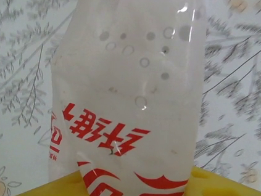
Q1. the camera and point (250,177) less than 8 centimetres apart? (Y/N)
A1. N

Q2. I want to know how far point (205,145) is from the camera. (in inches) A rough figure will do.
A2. Around 7 inches

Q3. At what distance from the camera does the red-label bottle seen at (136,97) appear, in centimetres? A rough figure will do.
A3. Around 6 centimetres

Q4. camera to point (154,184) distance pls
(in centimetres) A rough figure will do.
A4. Around 7 centimetres

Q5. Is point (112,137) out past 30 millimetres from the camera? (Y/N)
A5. Y

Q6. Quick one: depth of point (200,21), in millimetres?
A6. Around 60 millimetres

